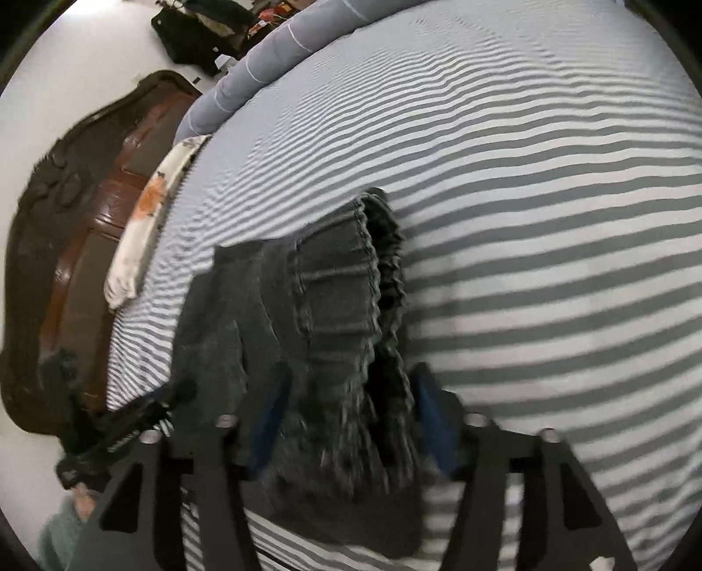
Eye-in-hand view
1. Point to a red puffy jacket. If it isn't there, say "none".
none
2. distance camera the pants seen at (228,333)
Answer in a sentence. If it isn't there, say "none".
The pants seen at (228,333) is at a depth of 7.7 in.
